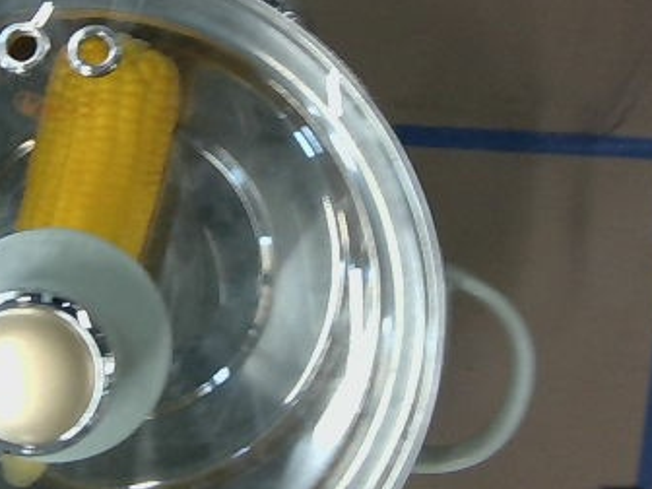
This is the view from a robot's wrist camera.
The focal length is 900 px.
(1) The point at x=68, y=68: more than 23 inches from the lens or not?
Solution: No.
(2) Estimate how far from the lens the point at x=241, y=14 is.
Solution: 11.1 inches.
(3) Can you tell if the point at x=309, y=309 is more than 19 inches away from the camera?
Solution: No.
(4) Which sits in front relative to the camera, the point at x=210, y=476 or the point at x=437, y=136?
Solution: The point at x=210, y=476.
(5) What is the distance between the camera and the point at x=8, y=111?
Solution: 13.0 inches.
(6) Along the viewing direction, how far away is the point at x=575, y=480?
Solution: 18.0 inches.
